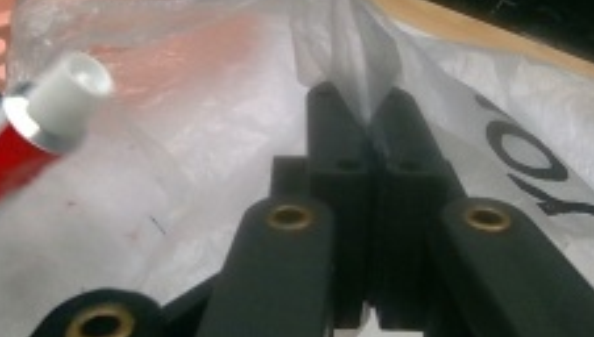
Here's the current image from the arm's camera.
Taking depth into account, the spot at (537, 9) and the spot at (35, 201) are 1929 mm apart.
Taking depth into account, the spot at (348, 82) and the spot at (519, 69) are 334 mm apart.
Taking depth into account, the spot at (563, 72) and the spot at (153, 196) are 286 mm apart.
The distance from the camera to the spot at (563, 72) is 389 mm.
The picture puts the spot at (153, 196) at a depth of 309 mm.
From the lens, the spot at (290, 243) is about 68 mm away.
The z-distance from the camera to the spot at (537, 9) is 1884 mm.
